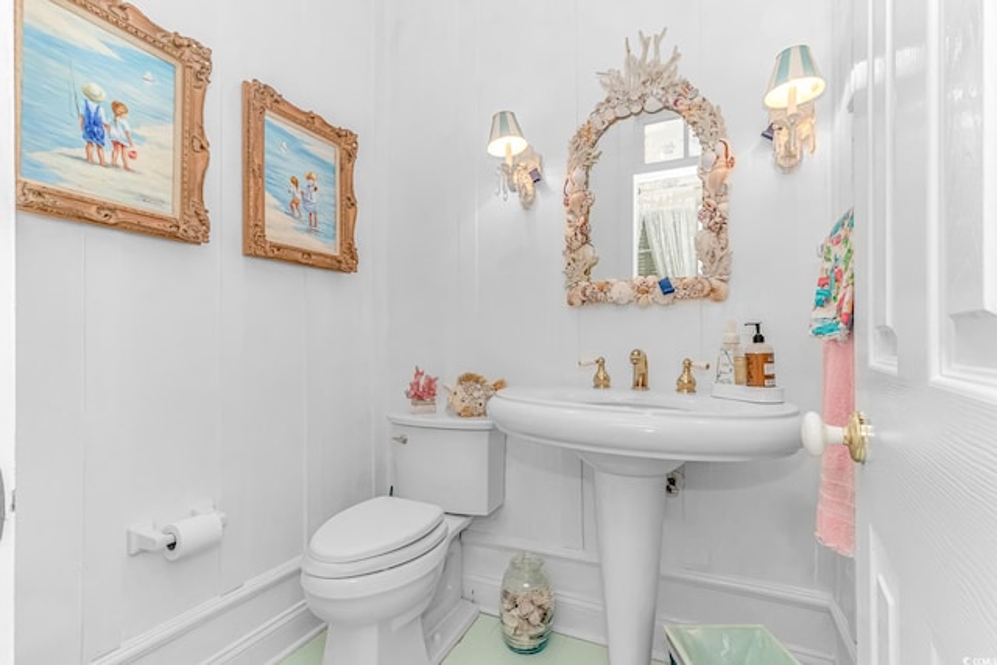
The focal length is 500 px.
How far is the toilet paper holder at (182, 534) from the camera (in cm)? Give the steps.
Endpoints: (126, 550), (225, 525)
Physical size: about 25.1 cm
Size in pixels = sqrt((225 - 126)^2 + (550 - 525)^2) = 102 px
Distance from the camera = focal length * physical size / size in pixels = 500 * 25.1 / 102 = 123.0 cm
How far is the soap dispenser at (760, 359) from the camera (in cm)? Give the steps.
Endpoints: (757, 322), (760, 387)
Physical size: about 18.3 cm
Size in pixels = sqrt((760 - 757)^2 + (387 - 322)^2) = 65 px
Distance from the camera = focal length * physical size / size in pixels = 500 * 18.3 / 65 = 140.8 cm
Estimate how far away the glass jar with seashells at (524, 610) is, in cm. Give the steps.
Endpoints: (527, 552), (527, 655)
Physical size: about 35.2 cm
Size in pixels = 655 - 552 = 103 px
Distance from the camera = focal length * physical size / size in pixels = 500 * 35.2 / 103 = 170.9 cm
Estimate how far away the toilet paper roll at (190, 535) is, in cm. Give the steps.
Endpoints: (162, 551), (224, 527)
Physical size: about 16.9 cm
Size in pixels = sqrt((224 - 162)^2 + (551 - 527)^2) = 66 px
Distance from the camera = focal length * physical size / size in pixels = 500 * 16.9 / 66 = 128.0 cm
